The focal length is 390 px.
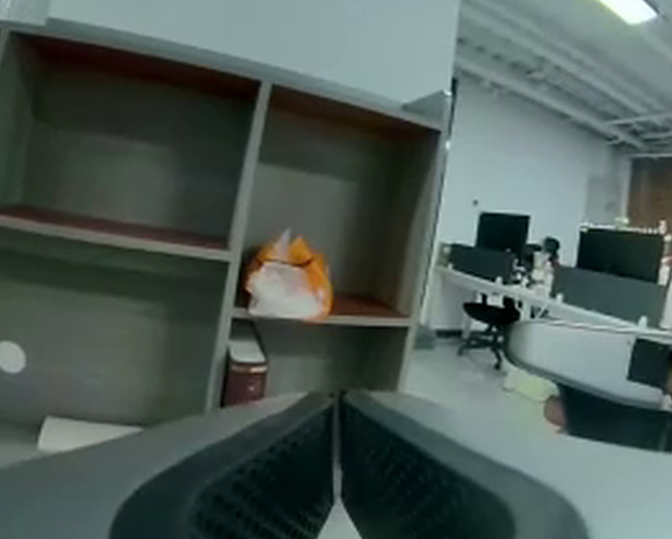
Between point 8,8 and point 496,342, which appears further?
point 496,342

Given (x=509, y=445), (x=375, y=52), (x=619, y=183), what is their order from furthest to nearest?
(x=619, y=183) → (x=375, y=52) → (x=509, y=445)

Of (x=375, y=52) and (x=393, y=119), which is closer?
(x=393, y=119)

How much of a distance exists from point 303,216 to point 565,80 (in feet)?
14.316

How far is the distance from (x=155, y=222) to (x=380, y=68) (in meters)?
0.444

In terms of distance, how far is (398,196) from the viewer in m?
0.611

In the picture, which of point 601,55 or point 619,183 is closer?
point 601,55

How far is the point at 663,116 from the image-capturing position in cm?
344.1

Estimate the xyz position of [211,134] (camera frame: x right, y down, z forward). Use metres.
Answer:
(-0.184, -0.193, 0.526)

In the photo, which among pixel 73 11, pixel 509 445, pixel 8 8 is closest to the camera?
pixel 509 445

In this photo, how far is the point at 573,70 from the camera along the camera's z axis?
307.4cm

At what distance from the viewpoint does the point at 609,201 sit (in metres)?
4.669

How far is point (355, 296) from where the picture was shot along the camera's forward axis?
63.8 centimetres

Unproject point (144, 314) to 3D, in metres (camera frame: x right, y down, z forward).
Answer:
(-0.282, 0.073, 0.550)

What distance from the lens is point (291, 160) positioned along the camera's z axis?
1.891 feet

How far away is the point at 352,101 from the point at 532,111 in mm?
4577

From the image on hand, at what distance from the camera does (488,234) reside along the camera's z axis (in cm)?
347.0

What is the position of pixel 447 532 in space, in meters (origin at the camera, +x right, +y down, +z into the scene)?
(0.023, 0.057, 0.076)

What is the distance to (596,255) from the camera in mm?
2389

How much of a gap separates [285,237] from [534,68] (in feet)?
13.539

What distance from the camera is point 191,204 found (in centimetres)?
53.8

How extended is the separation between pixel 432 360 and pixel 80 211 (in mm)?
3263

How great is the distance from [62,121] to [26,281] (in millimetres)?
235
